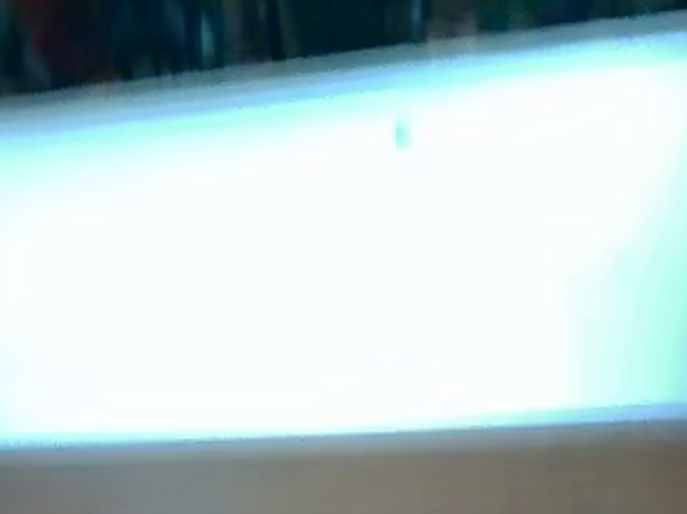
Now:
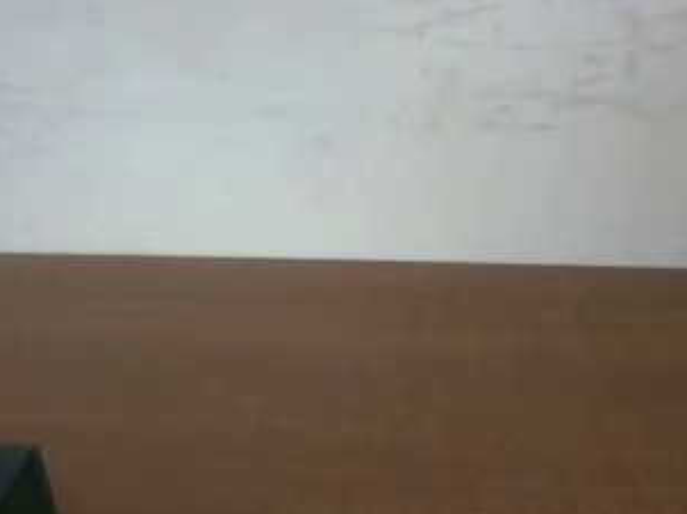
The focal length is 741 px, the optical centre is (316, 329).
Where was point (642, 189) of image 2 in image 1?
[585, 371]
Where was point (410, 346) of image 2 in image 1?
out of view
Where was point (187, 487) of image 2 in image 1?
out of view
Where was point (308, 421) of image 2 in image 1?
out of view
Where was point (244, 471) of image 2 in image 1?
out of view
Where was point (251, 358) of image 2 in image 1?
out of view
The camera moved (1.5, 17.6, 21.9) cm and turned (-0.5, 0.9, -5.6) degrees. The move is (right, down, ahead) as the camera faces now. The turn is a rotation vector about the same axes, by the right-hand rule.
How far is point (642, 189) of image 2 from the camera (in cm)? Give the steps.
Match in image 1: (585, 371)
Lens distortion: small
Corrected for the turn = (585, 371) rotated by (0.5, -0.9, 5.6) degrees = (567, 390)
Disparity in y = 390 - 189 = 201 px
Pixels from centre = 390 - 329 = 61 px
Depth = (focal length * move down - pixels from centre * move ahead) / disparity = (741 * 17.6 - 61 * 21.9) / 201 = (13041.6 - 1335.9) / 201 = 11705.7 / 201 = 58.2 cm
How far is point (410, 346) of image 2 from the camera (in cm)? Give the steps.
Match in image 1: out of view, so can't triangulate
Estimated depth: about 50.4 cm
